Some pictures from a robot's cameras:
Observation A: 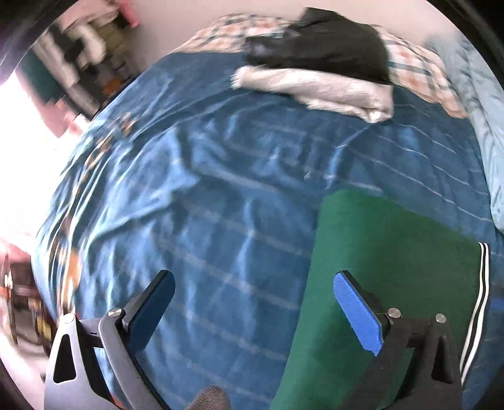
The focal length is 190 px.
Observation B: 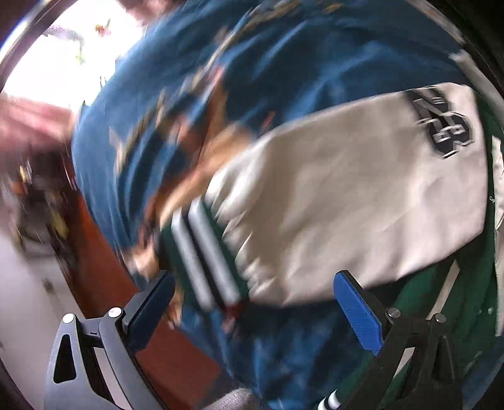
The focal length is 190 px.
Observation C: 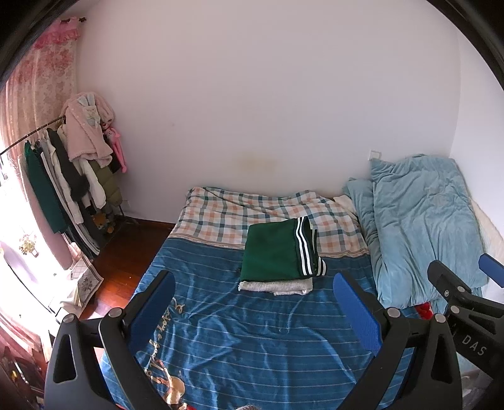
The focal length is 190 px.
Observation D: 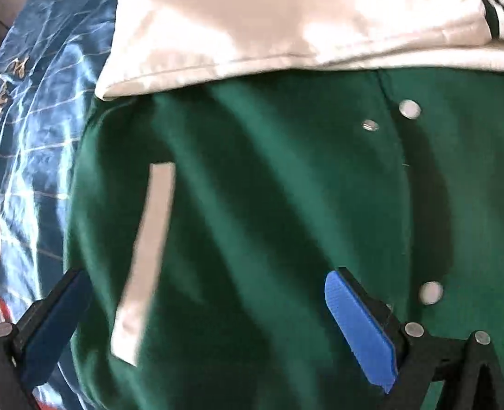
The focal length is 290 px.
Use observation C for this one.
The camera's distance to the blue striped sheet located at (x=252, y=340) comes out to 22 inches.
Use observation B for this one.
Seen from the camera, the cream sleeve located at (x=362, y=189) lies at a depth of 5 inches.
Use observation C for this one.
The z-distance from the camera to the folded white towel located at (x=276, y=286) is 28 inches.
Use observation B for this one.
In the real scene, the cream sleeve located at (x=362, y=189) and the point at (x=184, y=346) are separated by 42 inches, point to point.
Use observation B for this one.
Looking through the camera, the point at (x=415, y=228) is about 4 inches away.
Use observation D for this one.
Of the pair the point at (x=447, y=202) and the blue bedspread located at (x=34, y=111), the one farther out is the blue bedspread located at (x=34, y=111).
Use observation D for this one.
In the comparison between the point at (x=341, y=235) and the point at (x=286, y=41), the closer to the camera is the point at (x=341, y=235).
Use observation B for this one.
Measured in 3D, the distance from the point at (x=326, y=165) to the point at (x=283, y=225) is 2 inches.
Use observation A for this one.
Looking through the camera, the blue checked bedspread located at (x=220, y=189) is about 10 inches away.
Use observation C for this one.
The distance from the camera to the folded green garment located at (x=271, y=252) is 30 inches.
